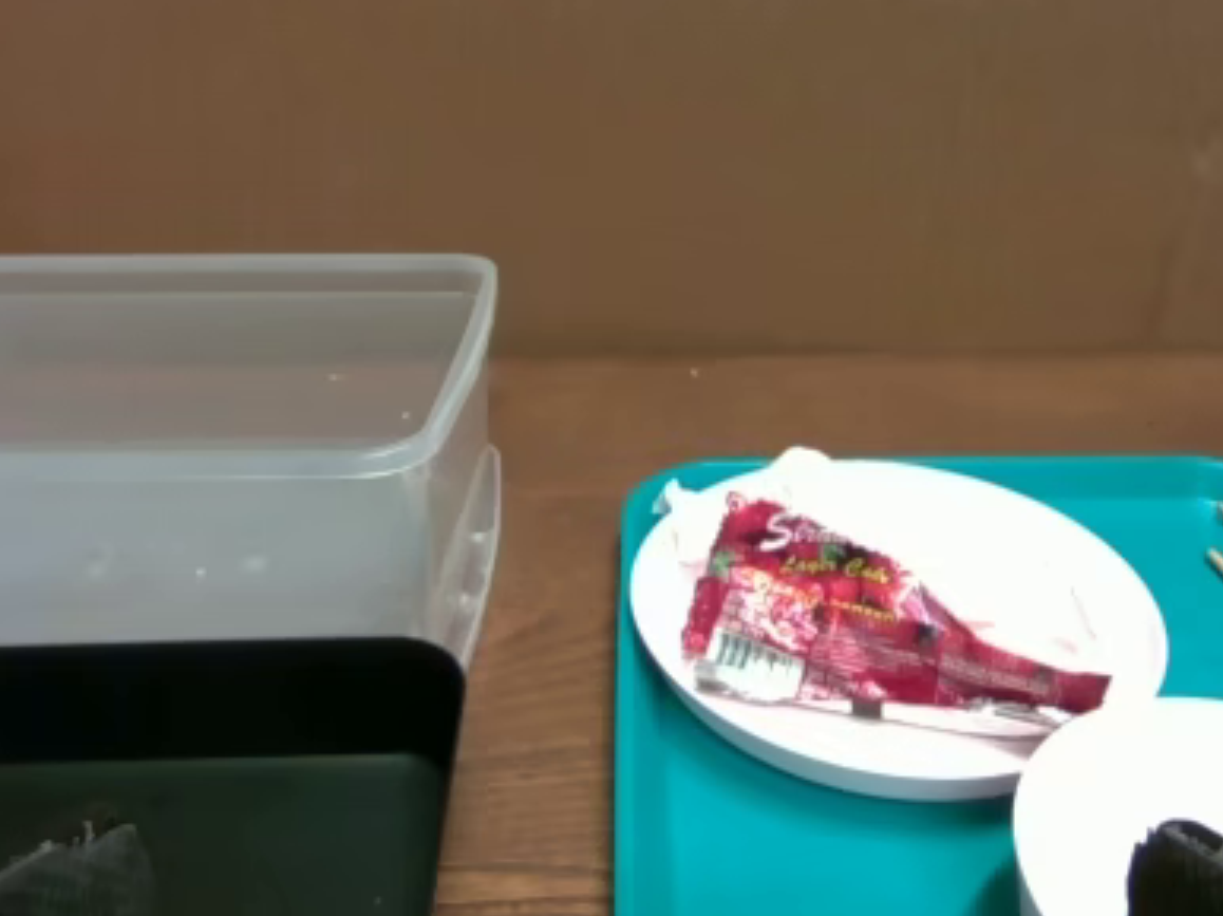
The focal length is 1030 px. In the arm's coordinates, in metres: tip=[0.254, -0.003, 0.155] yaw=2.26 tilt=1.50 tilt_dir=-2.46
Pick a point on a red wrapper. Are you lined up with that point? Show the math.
Red wrapper: pixel (819, 632)
Going straight down, the gripper lands: below the picture
Gap right in the picture ~ 0.061 m
Gap up in the picture ~ 0.204 m
Picture right, in the arm's axes = (cos(yaw), sin(yaw)) = (cos(2.26), sin(2.26)) = (-0.636, 0.772)
Picture up, in the arm's axes = (-sin(yaw), cos(yaw)) = (-0.772, -0.636)
Move = gap right * picture right + gap up * picture up = 0.061 * (-0.636, 0.772) + 0.204 * (-0.772, -0.636) = (-0.196, -0.083) m
New position = tip + move = (0.254, -0.003) + (-0.196, -0.083) = (0.058, -0.086) m
Length of the move = sqrt((-0.196)**2 + (-0.083)**2) = 0.213 m
Lined up (within 0.02 m)? 0.213 >= 0.02, so no
